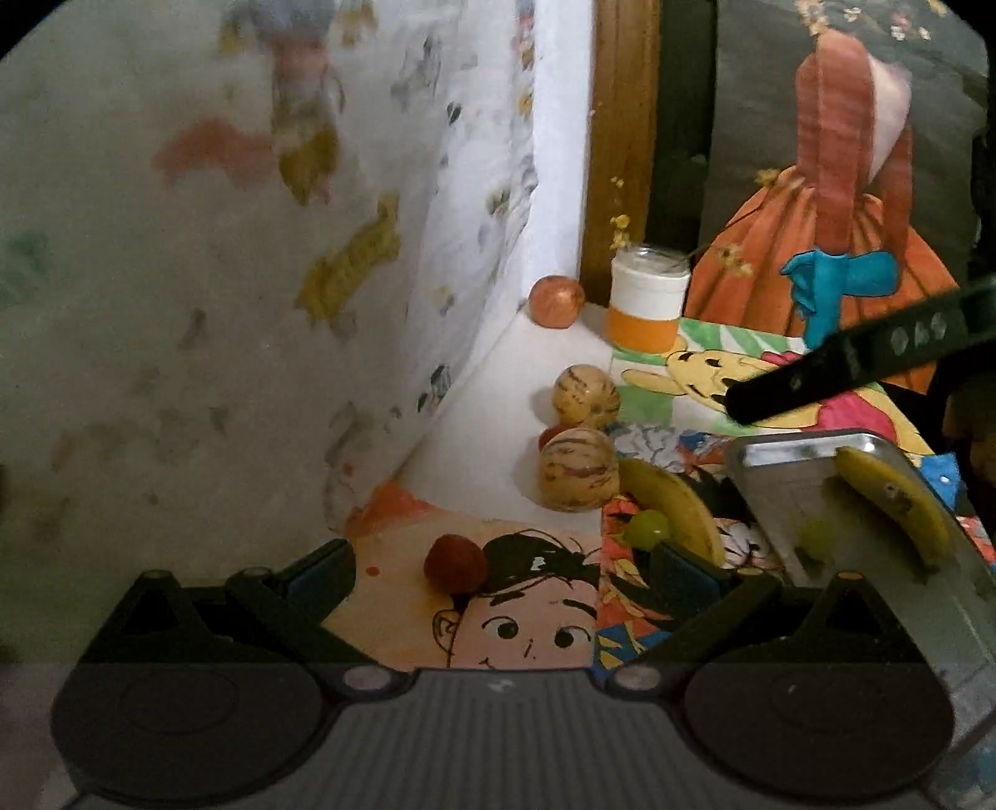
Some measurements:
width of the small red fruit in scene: 3.3 cm
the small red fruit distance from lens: 21.8 cm
